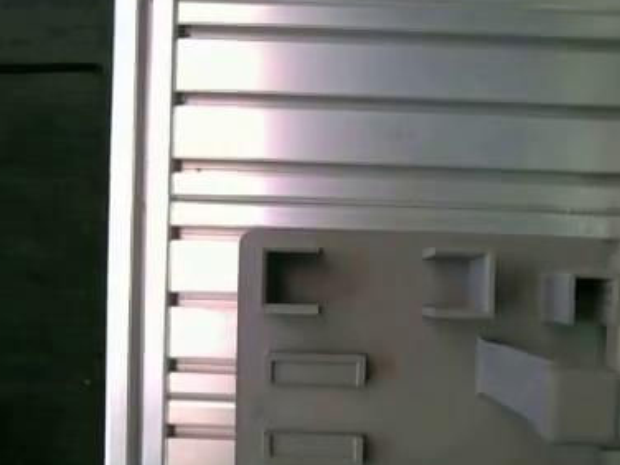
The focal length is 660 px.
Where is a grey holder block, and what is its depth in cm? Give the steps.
Position in the image: (571, 403)
Opposite edges: (536, 431), (553, 361)
Size in the image = √((553 - 536)² + (431 - 361)²) = 72 px
True size ≈ 2.9 cm
Depth = focal length × true size / size in the image = 660 × 2.9 / 72 = 26.6 cm
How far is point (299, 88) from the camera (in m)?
0.389
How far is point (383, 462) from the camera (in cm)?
38.9
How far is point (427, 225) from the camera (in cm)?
39.1
